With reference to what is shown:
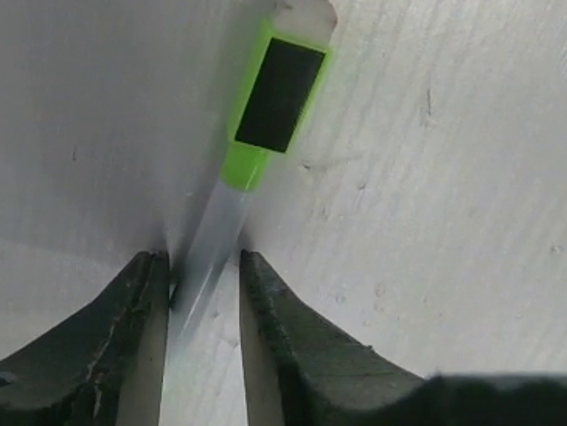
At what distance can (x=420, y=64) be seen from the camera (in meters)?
0.129

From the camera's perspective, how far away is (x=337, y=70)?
0.127 meters

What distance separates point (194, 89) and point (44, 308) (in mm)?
73

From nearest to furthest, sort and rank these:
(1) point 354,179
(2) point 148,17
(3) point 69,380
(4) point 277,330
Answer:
(3) point 69,380 < (4) point 277,330 < (2) point 148,17 < (1) point 354,179

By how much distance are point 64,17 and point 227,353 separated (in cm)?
9.9

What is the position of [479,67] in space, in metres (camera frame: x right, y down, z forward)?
(0.040, -0.030, 0.131)

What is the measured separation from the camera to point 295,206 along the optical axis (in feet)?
0.476

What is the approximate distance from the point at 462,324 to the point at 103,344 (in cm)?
11.5

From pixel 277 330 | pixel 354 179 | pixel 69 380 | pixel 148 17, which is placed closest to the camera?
pixel 69 380

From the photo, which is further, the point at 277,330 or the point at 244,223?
the point at 244,223

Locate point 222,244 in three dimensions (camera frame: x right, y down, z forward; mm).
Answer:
(-15, 8, 148)

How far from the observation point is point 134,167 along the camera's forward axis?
134mm

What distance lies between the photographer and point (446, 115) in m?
0.136

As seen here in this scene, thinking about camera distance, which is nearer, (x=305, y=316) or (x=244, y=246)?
(x=305, y=316)

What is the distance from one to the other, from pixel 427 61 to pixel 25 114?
8.5 cm

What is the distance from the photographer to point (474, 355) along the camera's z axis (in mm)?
180

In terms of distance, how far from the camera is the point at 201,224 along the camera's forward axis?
14.3 centimetres

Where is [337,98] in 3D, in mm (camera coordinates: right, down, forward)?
(11, -24, 131)

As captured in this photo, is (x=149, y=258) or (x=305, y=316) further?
(x=149, y=258)

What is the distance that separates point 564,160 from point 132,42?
0.328ft

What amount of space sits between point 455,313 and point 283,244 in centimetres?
5.3

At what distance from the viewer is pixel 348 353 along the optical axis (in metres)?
0.086

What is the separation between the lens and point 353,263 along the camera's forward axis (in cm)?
15.7
